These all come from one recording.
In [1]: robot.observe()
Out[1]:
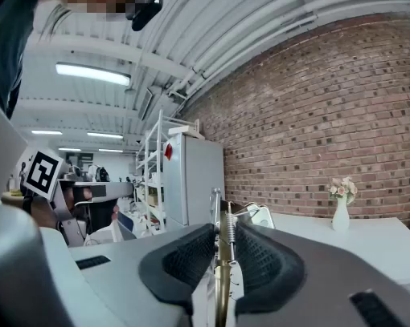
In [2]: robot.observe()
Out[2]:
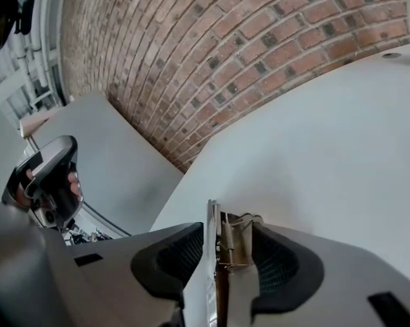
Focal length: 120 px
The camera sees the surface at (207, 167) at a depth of 0.39 metres.
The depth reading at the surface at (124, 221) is 0.57 metres.
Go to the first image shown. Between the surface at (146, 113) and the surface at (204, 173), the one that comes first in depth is the surface at (204, 173).
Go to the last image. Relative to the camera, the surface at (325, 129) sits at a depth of 0.14 metres.
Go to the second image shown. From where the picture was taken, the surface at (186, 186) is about 0.41 metres away.
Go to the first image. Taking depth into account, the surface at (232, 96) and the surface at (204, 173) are 1.12 metres apart.
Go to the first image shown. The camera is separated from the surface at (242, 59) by 1.31 metres.
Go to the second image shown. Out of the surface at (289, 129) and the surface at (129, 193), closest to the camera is the surface at (289, 129).
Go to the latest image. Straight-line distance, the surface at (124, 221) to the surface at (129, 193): 0.15 metres.
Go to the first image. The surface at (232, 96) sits 1.51 metres from the camera.
